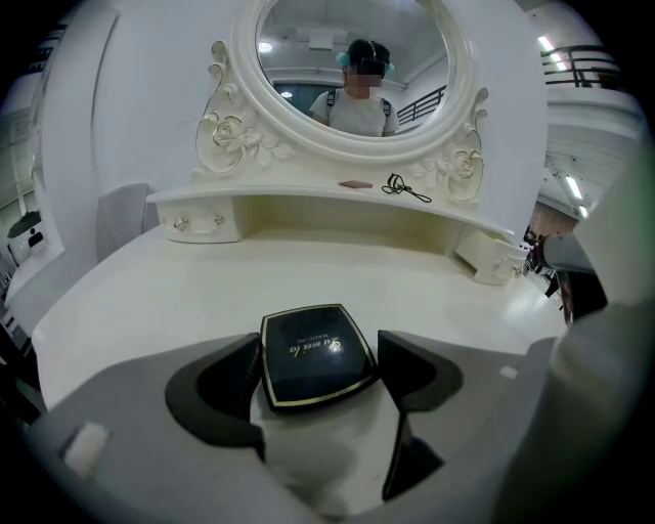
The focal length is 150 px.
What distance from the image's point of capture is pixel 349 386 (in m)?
0.073

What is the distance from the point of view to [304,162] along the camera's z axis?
0.869ft

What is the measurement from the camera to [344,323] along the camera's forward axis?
4.02 inches

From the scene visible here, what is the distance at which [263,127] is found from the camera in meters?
0.224

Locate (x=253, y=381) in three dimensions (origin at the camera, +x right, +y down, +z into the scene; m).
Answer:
(-0.039, 0.066, 0.066)

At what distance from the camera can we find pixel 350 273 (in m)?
0.190

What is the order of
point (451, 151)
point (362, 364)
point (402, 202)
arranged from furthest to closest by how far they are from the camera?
point (451, 151)
point (402, 202)
point (362, 364)

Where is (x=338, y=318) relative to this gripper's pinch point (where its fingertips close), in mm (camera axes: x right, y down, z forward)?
(2, -11, -5)

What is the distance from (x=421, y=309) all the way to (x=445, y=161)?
1.103ft

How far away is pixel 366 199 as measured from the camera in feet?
0.653

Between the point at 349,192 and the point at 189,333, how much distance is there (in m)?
0.232

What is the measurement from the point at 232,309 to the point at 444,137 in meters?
0.455

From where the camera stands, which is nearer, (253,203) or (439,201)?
(253,203)

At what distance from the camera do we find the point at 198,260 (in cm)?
18.1

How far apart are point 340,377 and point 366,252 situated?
0.192m

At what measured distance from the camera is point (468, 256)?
8.69 inches

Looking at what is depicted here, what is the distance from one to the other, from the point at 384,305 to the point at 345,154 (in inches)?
10.38

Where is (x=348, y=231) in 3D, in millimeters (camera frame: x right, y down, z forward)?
(47, -56, 303)

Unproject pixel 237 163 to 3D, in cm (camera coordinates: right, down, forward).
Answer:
(-17.3, -19.3, 25.5)

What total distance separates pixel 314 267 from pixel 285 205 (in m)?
0.162

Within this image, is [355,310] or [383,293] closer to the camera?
[355,310]

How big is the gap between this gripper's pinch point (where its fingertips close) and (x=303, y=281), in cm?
7.3

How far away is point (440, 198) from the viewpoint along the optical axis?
298mm

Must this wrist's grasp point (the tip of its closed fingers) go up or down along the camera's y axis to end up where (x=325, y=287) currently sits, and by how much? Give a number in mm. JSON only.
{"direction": "up", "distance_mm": 24}

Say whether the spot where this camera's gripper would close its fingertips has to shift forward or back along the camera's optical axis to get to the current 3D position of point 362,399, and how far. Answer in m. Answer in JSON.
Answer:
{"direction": "back", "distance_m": 0.035}

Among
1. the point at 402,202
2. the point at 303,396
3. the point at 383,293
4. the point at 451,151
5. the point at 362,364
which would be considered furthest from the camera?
the point at 451,151

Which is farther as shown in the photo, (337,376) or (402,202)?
(402,202)
